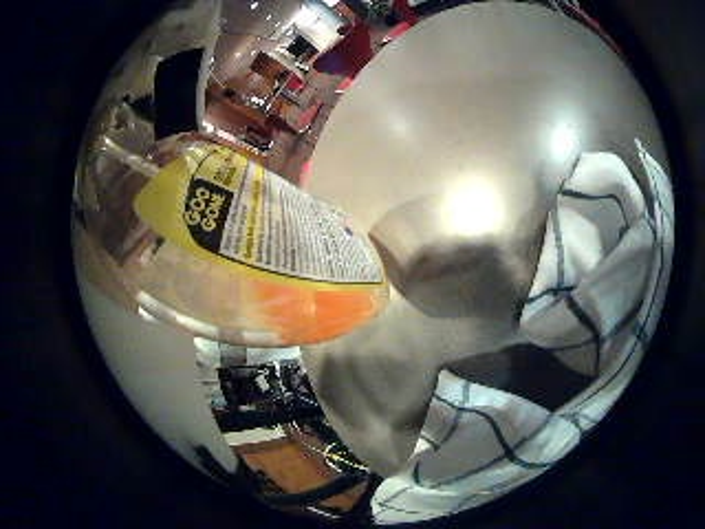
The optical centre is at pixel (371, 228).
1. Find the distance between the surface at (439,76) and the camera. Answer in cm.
It's 15.5cm away.
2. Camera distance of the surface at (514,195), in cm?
Roughly 8.9cm.
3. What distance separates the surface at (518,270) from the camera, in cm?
I'd estimate 7.7cm.
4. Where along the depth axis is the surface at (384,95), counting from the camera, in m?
0.206m from the camera.
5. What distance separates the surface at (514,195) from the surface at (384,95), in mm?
Somewhere around 218mm.
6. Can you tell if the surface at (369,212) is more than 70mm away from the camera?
yes
